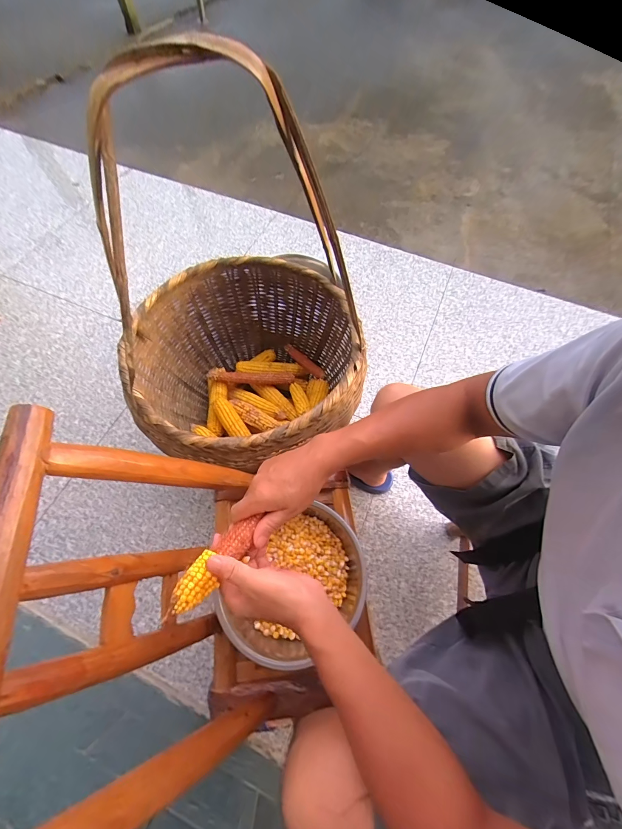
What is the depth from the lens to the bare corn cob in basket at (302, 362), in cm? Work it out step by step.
Opposite edges: (285, 345), (324, 379)
Actual span across the view ≈ 16.0 cm
Span in pixels = √((324 - 285)² + (379 - 345)²) = 52 px
Focal length ≈ 320 px
Distance from the camera = focal length · actual span / span in pixels = 320 · 16.0 / 52 = 98.5 cm
